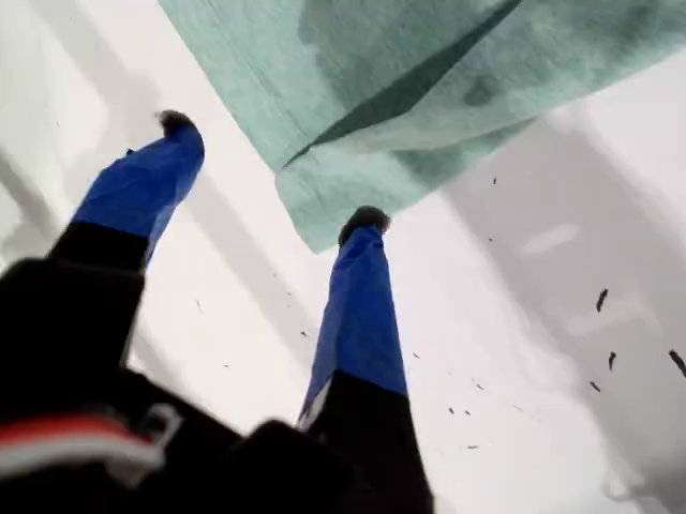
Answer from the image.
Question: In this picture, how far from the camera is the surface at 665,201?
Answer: The surface at 665,201 has a depth from the camera of 16.8 cm.

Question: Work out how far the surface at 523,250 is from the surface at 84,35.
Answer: Between the surface at 523,250 and the surface at 84,35, the distance is 25.5 cm.

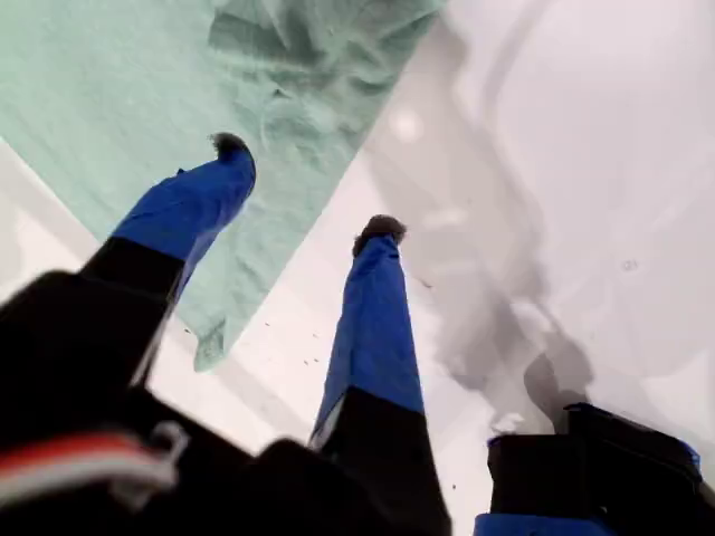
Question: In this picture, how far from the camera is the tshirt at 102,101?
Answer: The tshirt at 102,101 has a depth from the camera of 28.6 cm.

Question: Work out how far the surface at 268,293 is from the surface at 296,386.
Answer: Between the surface at 268,293 and the surface at 296,386, the distance is 7.6 cm.

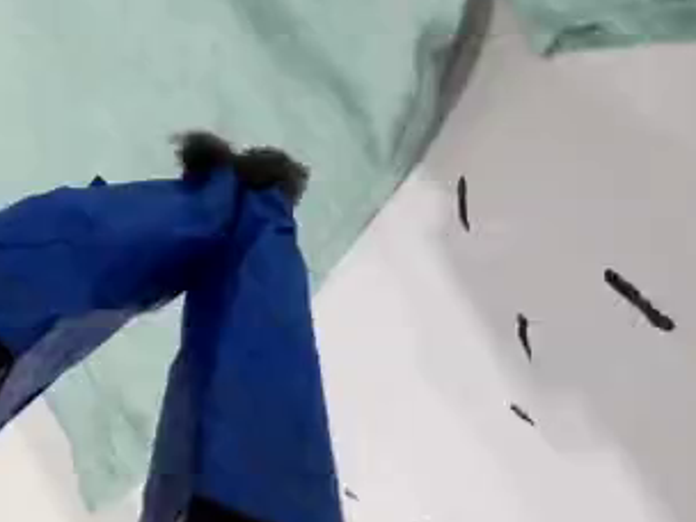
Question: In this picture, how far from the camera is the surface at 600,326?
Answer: The surface at 600,326 has a depth from the camera of 21.7 cm.

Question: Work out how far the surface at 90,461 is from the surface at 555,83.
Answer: Between the surface at 90,461 and the surface at 555,83, the distance is 18.4 cm.

